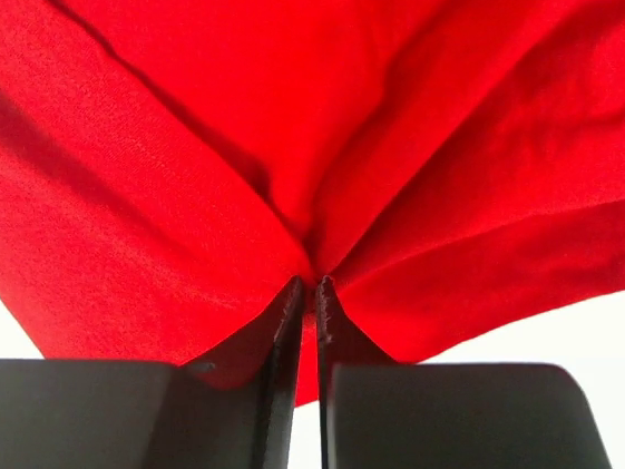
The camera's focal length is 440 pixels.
Estimate the camera's range to the spot at (x=484, y=114). Reply in plain English.
I'd estimate 13.7 cm.
At what distance from the camera does the spot at (x=203, y=306) appear? Reply in plain English.
The camera is 17.4 cm from the spot at (x=203, y=306).
Tell me how far into the scene the spot at (x=425, y=87) sits, measured from the camera. Reply in plain English.
Close to 13.3 cm.
how far the spot at (x=477, y=450) from the spot at (x=203, y=306)
Reply in plain English.
That's roughly 15.5 cm.
checking depth order, the spot at (x=84, y=330) or the spot at (x=528, y=72) nearer the camera? Reply in plain English.
I'd say the spot at (x=528, y=72).
What's the range from the camera to the spot at (x=47, y=42)? Reply in plain English.
13.6 cm.
